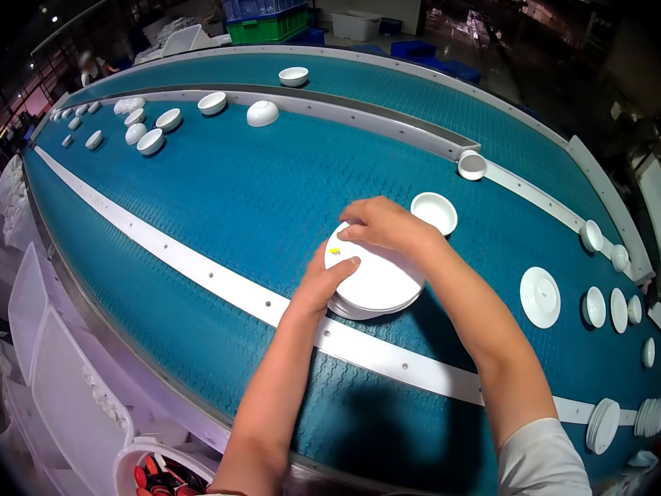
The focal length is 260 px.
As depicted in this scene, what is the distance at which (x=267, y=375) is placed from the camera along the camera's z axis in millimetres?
281

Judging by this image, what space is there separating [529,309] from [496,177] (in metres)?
0.369

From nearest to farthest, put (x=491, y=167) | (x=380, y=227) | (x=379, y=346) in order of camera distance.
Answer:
(x=380, y=227) < (x=379, y=346) < (x=491, y=167)

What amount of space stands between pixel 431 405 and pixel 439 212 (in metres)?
0.367

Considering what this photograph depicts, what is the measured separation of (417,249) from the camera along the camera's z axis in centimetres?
29.9

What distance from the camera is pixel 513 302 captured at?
1.451ft

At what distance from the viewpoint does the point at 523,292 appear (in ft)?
1.463

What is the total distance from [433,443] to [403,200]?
505 mm

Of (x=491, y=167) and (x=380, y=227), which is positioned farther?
(x=491, y=167)

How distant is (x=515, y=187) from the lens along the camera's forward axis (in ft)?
1.890

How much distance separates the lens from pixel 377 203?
1.106ft

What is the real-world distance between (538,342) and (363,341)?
407mm

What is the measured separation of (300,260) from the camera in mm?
491

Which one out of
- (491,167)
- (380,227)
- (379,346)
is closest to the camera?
(380,227)

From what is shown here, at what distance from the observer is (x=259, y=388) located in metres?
0.272

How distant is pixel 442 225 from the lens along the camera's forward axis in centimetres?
46.3

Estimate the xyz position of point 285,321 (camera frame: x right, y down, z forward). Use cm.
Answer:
(-5.8, 9.5, 31.9)

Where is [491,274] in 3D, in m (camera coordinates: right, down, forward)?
(0.344, 0.054, 0.466)

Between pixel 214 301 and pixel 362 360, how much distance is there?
11.61 inches

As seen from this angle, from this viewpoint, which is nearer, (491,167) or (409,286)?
(409,286)

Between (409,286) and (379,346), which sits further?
(379,346)

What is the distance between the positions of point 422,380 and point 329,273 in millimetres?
258

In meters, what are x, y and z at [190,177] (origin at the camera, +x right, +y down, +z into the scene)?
(-0.378, -0.194, 0.601)
